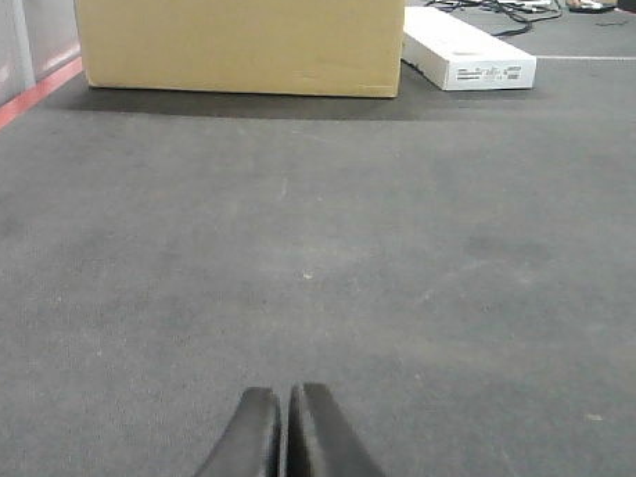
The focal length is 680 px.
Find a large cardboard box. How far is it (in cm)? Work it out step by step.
Position in the image: (240, 27)
Opposite edges: (78, 29), (403, 29)
Apparent span = 403 - 78 = 325 px
Physical span ~ 45.5 cm
Depth = focal length * physical span / apparent span = 680 * 45.5 / 325 = 95.2 cm
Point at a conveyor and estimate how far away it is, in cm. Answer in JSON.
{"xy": [485, 304], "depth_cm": 47.2}
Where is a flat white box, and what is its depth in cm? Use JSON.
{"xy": [469, 60], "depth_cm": 102.2}
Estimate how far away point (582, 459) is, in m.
0.341
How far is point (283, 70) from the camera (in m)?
0.980
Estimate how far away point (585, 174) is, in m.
0.715
